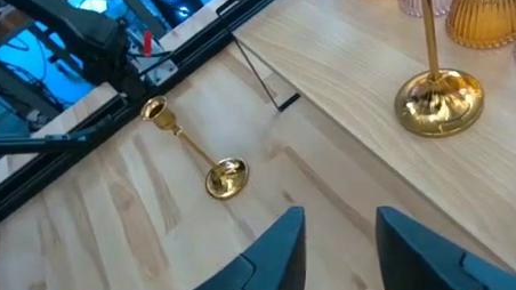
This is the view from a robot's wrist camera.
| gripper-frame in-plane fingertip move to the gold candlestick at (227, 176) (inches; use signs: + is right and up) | -5, -6 |
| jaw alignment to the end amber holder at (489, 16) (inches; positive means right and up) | +5, +2 |
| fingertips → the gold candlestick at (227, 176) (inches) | 17 |
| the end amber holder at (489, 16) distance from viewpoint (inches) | 12 |
